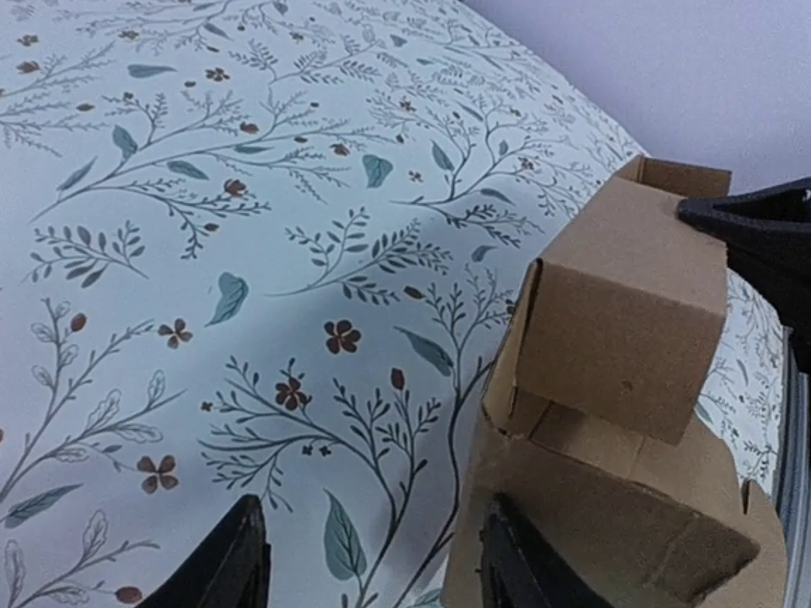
Question: Distance, please: fingertips to the box at (639, 512). Give it in mm. Roughly is fine. Digits only.
Answer: 55

